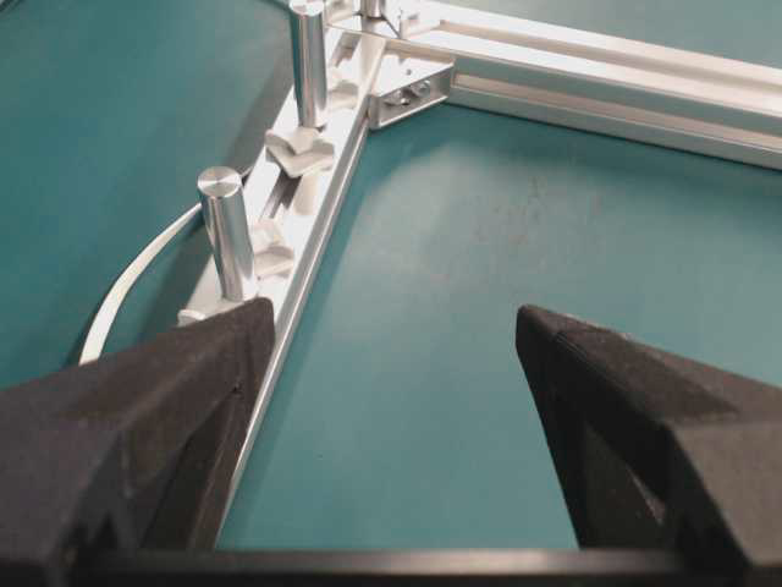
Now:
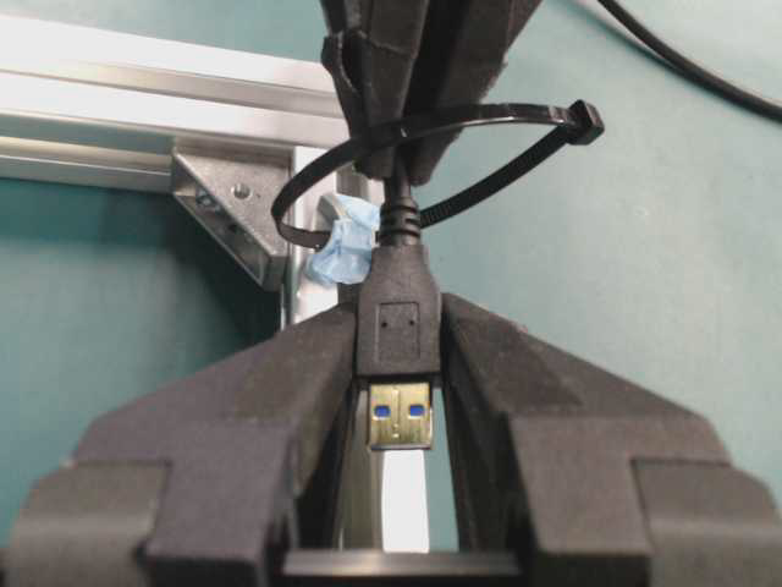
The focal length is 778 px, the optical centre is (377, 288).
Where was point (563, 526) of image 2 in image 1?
on the gripper
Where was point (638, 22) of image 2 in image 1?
out of view
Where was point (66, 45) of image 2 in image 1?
out of view
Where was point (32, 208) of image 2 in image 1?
[765, 180]
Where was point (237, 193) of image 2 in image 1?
out of view
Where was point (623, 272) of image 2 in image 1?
out of view
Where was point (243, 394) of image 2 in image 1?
on the gripper
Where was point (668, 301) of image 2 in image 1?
out of view
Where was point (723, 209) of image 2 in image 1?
out of view
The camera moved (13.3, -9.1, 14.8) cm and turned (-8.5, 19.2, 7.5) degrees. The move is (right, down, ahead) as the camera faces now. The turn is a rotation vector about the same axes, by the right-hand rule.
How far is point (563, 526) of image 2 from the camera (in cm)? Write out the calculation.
Same point in image 1: it moves with the camera, so can't triangulate
Depth ~ 6.7 cm
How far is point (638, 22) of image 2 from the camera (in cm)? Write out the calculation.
Same point in image 1: out of view, so can't triangulate
Depth ~ 30.4 cm
